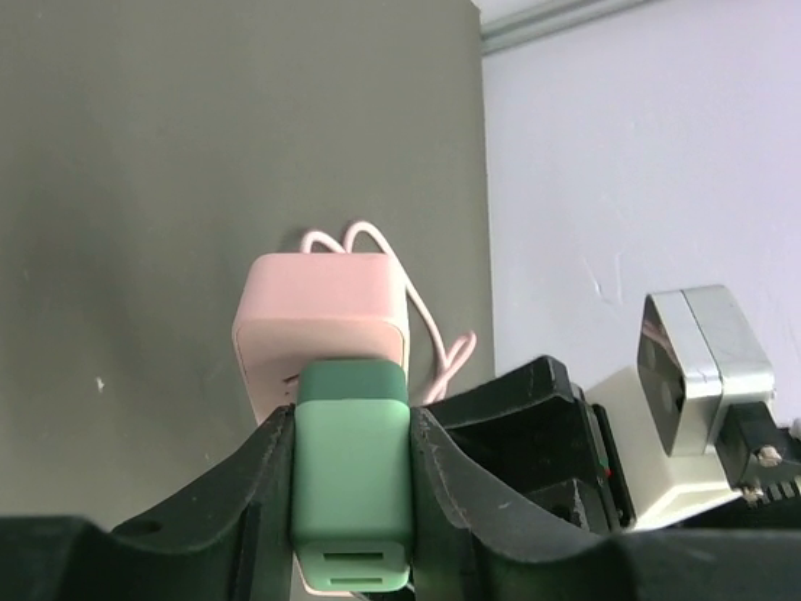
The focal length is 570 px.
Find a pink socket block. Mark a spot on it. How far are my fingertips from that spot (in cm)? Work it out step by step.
Where the fingertips would meet: at (352, 421), depth ~ 14.9 cm
Pink socket block: at (310, 307), depth ~ 13.7 cm
Ahead = object depth - fingertip depth = 13.7 - 14.9 = -1.2 cm
Right of the fingertips ~ -1.0 cm
Down from the fingertips ~ -2.9 cm
Total distance = sqrt(ahead**2 + right**2 + down**2) = sqrt((-1.2)**2 + (-1.0)**2 + (-2.9)**2) = 3.3 cm
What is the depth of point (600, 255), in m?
0.669
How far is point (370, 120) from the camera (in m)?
0.471
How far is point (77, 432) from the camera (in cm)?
26.1
